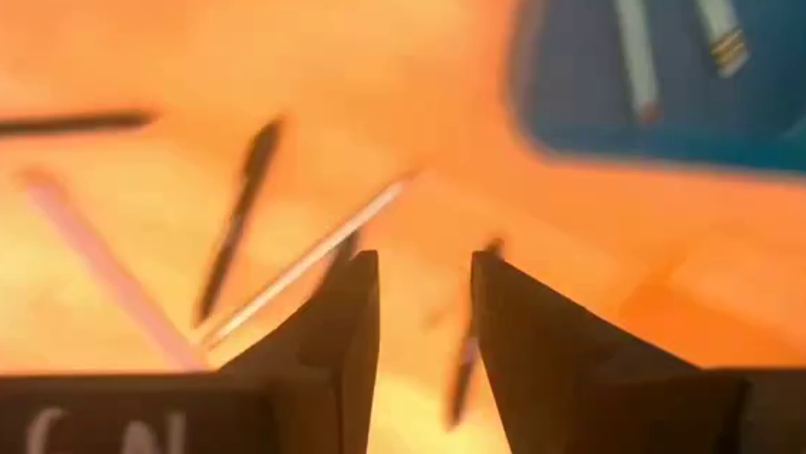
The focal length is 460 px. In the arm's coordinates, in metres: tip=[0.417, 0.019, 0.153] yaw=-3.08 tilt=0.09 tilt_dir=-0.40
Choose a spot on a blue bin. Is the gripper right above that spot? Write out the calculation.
Blue bin: at (758, 120)
Spot straight below the gripper: (430, 138)
Error right in the image ≈ 0.180 m
Error up in the image ≈ 0.013 m
Image right, in the arm's axes = (cos(yaw), sin(yaw)) = (cos(-3.08), sin(-3.08)) = (-0.998, -0.062)
Image up, in the arm's axes = (-sin(yaw), cos(yaw)) = (0.062, -0.998)
Move = error right × image right + error up × image up = 0.180 × (-0.998, -0.062) + 0.013 × (0.062, -0.998) = (-0.179, -0.024) m
New position = tip + move = (0.417, 0.019) + (-0.179, -0.024) = (0.238, -0.005) m
Distance to move = √((-0.179)² + (-0.024)²) = 0.181 m
Lined up (within 0.02 m)? 0.181 ≥ 0.02, so no
